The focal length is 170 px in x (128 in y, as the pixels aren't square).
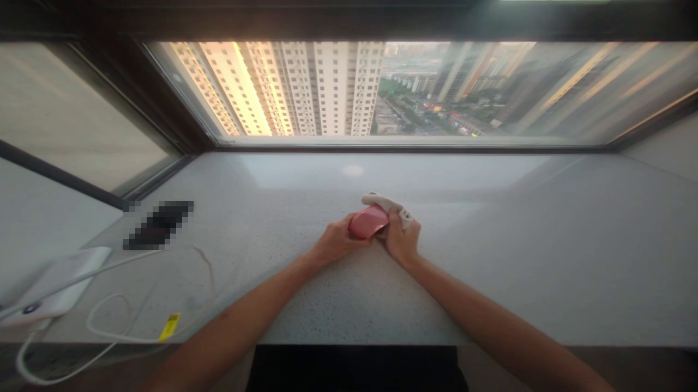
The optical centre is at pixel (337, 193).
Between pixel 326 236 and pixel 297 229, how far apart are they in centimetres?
12.1

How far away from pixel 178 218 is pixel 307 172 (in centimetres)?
41.4

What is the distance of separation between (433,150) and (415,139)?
0.117m

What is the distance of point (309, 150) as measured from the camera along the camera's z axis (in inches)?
29.51

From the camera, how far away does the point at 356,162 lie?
67.0cm

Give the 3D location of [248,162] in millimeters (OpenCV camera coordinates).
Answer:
(-358, -167, 677)

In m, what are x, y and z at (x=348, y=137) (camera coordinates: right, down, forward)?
(0.049, -0.342, 0.781)

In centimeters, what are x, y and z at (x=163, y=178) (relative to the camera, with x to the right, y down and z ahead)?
(-59.5, -6.7, 57.3)

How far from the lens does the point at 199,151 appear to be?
70.0cm

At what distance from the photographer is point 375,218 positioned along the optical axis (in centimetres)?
33.6

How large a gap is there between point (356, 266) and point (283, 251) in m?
0.166

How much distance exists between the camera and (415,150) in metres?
0.716

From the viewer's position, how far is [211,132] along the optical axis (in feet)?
2.248

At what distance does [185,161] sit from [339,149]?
2.041 ft

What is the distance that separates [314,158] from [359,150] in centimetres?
20.9

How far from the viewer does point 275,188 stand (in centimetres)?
55.5

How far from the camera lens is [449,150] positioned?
710mm

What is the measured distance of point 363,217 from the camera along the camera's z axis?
1.119 ft
